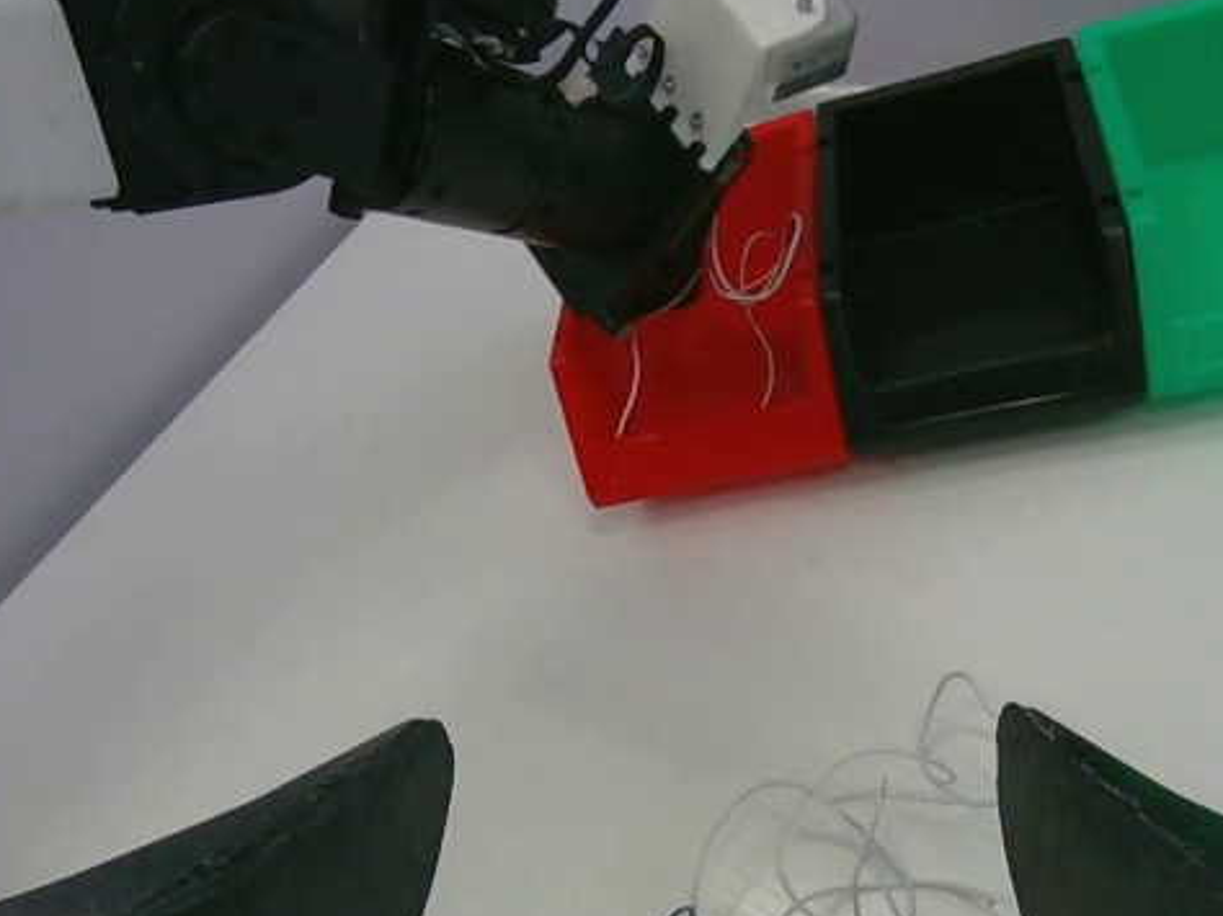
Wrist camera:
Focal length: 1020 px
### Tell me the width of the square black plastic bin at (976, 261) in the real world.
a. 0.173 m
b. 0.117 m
b

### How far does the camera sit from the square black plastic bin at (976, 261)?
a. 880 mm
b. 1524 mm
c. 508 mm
c

